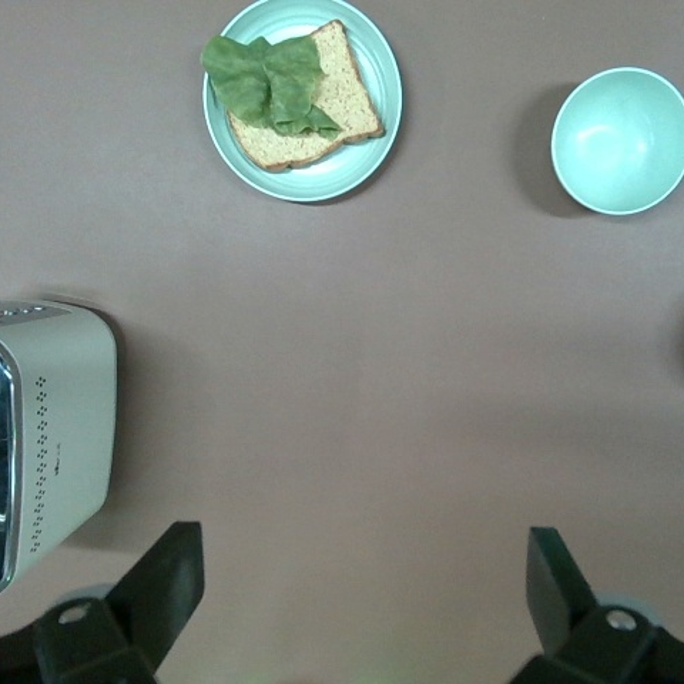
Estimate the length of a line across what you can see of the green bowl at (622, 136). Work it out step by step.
True size ≈ 13.5 cm
Edge pixels: (622, 67), (622, 214)
Size in the image = 214 − 67 = 147 px
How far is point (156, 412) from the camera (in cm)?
63.1
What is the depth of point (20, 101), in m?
0.577
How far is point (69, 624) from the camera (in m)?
0.102
